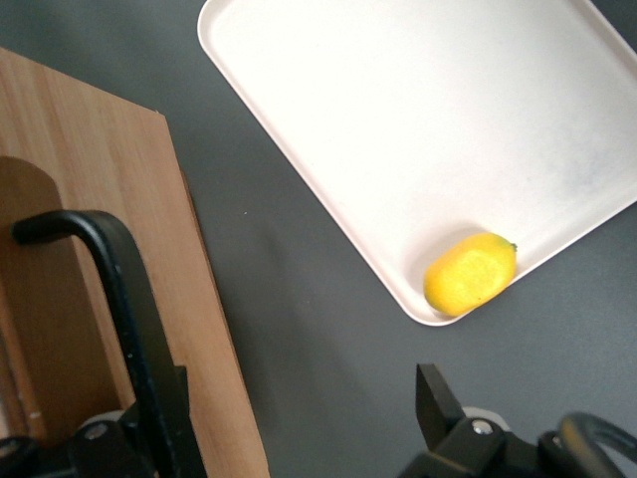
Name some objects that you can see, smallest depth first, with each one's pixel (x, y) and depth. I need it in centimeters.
1. yellow lemon: [478, 268]; 30.1 cm
2. white tray: [420, 126]; 34.3 cm

